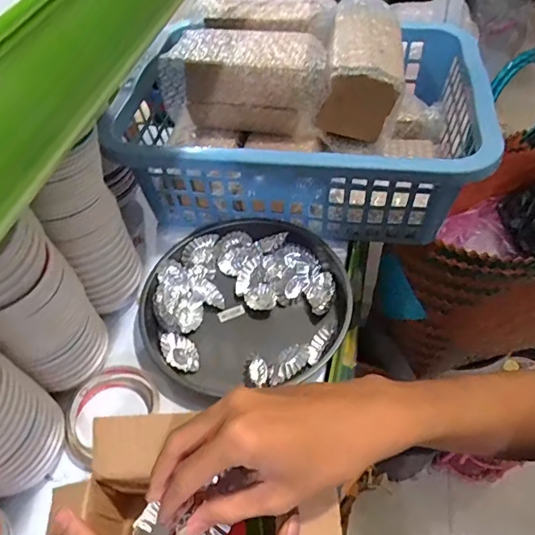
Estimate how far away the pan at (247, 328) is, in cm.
49.8
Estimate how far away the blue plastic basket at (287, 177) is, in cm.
57.5
